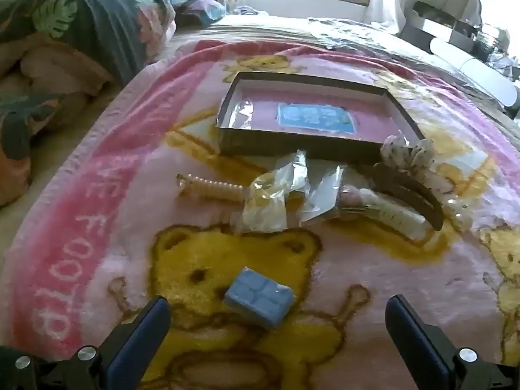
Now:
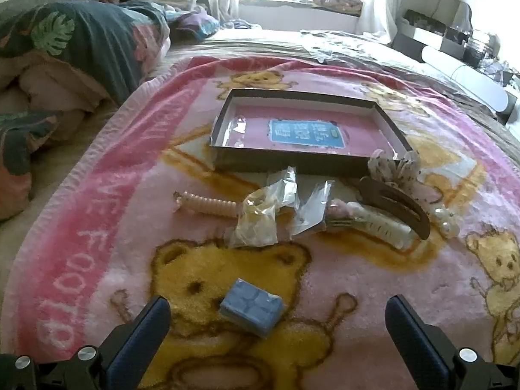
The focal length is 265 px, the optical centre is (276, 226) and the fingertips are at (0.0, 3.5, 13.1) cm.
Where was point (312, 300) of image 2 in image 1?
[323, 292]
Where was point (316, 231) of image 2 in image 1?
[327, 218]
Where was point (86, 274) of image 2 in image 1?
[84, 261]
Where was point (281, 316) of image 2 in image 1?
[290, 309]
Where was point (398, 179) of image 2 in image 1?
[411, 168]
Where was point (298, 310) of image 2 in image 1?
[308, 302]
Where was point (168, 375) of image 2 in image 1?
[168, 369]
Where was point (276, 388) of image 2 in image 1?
[283, 386]
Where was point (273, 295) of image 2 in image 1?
[282, 285]
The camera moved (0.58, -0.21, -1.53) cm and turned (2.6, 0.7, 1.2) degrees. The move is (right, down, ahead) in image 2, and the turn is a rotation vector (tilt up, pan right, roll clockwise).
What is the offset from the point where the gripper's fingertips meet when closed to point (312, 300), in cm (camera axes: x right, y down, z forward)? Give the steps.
In image 1: (323, 292)
Lens distortion: small
Corrected for the turn = (323, 292) rotated by (-2.6, -0.7, -1.2) degrees = (322, 304)
Shift in x = 322 - 312 = 10 px
Pixels from centre = 322 - 276 = 46 px
Depth = (focal length × move right - pixels from centre × move ahead) / shift = (265 × 0.58 - 46 × (-1.53)) / 10 = (153.7 - (-70.38)) / 10 = 224.08 / 10 = 22.4 cm
Right of the camera ≈ 3.1 cm
Down from the camera ≈ 6.5 cm
Offset = (right, down, depth) - fingertips = (3.1, 6.5, 22.4) - (0.0, 3.5, 13.1) = (3.1, 3.0, 9.3) cm
Between the fingers? no
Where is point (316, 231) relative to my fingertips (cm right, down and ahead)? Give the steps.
In image 1: (327, 218)
Lens distortion: small
Corrected for the turn = (327, 218) rotated by (-2.6, -0.7, -1.2) degrees = (324, 229)
Shift in x = 324 - 316 = 8 px, too small to triangulate
Depth ≈ 25.4 cm
Right of the camera = (x - centre x) × depth / focal length = (316 - 276) × 25.4 / 265 = 3.8 cm
Down from the camera = (y - centre y) × depth / focal length = (231 - 226) × 25.4 / 265 = 0.5 cm
Offset = (right, down, depth) - fingertips = (3.8, 0.5, 25.4) - (0.0, 3.5, 13.1) = (3.8, -3.0, 12.3) cm
Between the fingers? no
